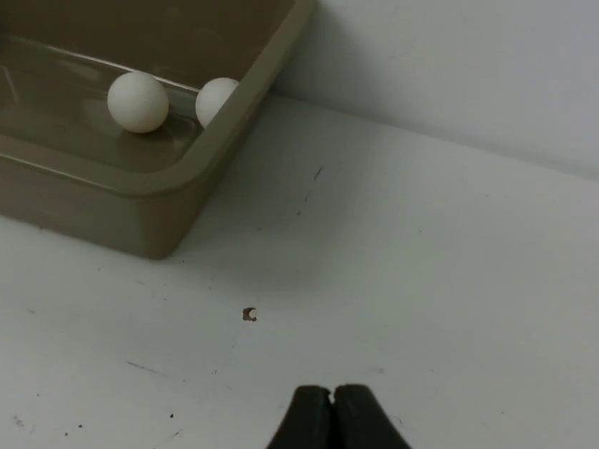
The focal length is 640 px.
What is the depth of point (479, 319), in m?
0.38
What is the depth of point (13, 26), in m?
0.51
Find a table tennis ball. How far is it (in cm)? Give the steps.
Location: (138, 98)
Opposite edges: (107, 102), (168, 102)
Size in pixels = 168 - 107 = 61 px
Real size ≈ 4.0 cm
Distance = focal length × real size / size in pixels = 640 × 4.0 / 61 = 42.0 cm
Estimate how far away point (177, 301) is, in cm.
36.9
